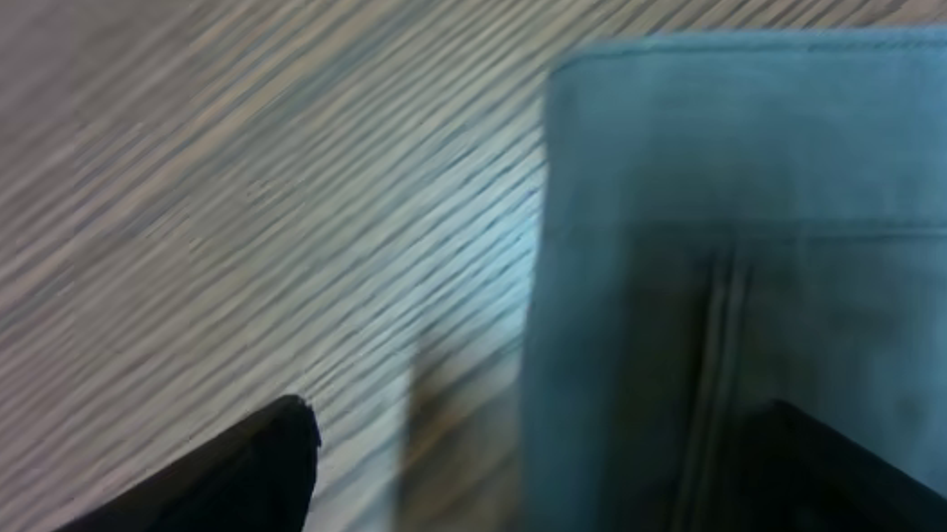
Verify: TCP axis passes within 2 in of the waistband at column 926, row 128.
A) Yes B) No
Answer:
B
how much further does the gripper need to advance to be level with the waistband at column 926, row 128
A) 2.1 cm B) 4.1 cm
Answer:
B
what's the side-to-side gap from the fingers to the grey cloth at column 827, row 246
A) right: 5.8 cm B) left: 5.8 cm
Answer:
A
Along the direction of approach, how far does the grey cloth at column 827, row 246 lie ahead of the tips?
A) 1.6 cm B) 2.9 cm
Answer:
B
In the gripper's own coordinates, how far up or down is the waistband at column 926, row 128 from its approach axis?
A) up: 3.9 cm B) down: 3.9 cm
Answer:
A
